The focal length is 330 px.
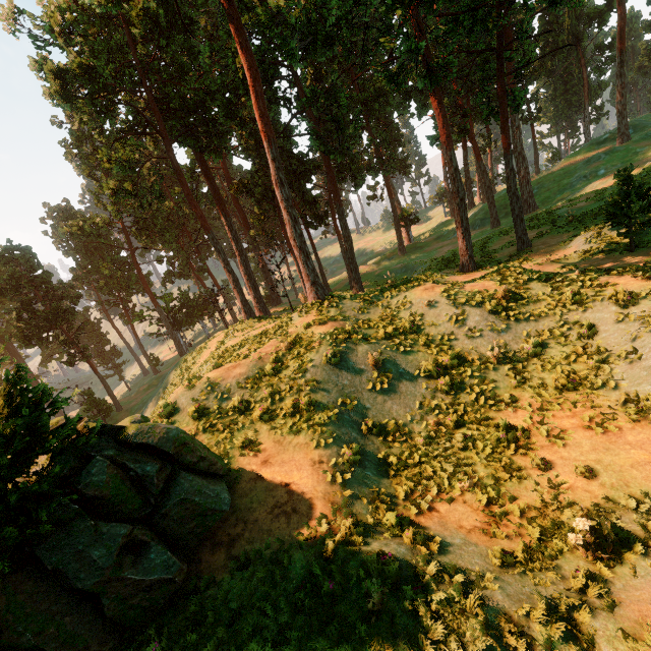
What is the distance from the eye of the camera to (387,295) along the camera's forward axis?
1600 cm

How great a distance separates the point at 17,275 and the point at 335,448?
49685mm

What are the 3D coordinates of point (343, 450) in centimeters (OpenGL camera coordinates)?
(50, -349, -911)

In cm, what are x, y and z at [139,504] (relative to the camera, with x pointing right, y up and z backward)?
(-367, -353, -643)

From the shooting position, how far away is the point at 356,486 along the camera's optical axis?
8.32 meters

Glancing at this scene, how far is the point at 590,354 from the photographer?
33.5 ft

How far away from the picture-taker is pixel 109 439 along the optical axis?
6.91 metres

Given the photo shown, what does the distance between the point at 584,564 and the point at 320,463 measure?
18.5ft

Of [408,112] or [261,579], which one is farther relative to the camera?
[408,112]

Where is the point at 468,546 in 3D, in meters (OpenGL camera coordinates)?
(2.85, -4.40, -6.48)

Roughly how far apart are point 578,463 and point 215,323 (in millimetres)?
74416

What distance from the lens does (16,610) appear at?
16.5ft

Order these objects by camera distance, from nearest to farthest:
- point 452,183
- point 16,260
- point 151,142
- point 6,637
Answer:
point 6,637
point 452,183
point 151,142
point 16,260

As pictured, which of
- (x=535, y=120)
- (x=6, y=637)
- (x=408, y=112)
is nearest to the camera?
(x=6, y=637)

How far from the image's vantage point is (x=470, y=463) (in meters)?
8.62

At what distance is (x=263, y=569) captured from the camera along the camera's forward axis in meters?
6.68

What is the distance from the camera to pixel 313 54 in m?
20.3

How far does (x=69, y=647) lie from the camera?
5340mm

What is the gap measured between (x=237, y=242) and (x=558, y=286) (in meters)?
26.8

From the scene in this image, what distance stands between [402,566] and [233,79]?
94.8 ft

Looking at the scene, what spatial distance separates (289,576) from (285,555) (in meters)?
0.38

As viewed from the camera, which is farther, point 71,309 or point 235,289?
point 71,309

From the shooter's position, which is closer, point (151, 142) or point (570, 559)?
point (570, 559)
